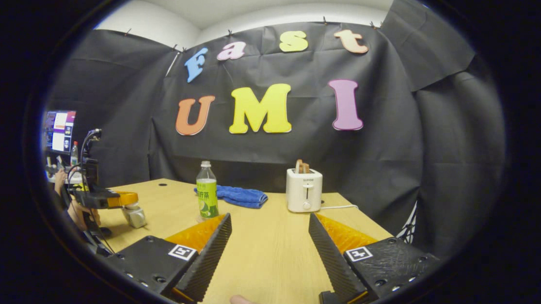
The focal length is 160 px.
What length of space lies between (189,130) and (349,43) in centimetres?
124.2

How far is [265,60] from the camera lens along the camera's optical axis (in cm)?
82.3

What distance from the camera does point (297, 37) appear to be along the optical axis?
769 millimetres

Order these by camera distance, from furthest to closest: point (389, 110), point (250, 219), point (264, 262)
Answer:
point (389, 110), point (250, 219), point (264, 262)

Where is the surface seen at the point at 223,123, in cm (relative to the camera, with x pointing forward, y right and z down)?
(86.7, -27.8, -18.6)

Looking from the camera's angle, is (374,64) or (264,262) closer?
(264,262)

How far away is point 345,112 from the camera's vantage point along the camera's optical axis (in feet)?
2.148

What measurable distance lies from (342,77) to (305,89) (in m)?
0.222

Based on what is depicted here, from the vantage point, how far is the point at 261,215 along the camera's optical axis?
0.503 meters

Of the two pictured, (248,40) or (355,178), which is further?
(248,40)

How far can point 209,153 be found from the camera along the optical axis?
33.94 inches

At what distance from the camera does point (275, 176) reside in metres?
0.763

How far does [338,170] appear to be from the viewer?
694 millimetres

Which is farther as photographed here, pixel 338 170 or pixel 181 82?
pixel 181 82

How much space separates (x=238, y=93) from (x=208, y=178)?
2.147 feet

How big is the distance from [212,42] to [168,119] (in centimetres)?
86.7

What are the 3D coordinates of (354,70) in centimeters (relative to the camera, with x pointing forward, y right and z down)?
(64.1, 45.9, -50.5)

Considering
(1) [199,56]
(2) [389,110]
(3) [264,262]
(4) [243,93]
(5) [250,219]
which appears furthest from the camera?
(1) [199,56]

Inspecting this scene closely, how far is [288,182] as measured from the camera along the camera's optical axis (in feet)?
1.906

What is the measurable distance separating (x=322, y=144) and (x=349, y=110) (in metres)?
0.235

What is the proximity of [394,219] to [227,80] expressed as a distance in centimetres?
137.4

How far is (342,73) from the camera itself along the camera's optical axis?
669mm

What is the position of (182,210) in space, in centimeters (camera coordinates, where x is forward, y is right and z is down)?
(46.5, -32.4, 24.7)
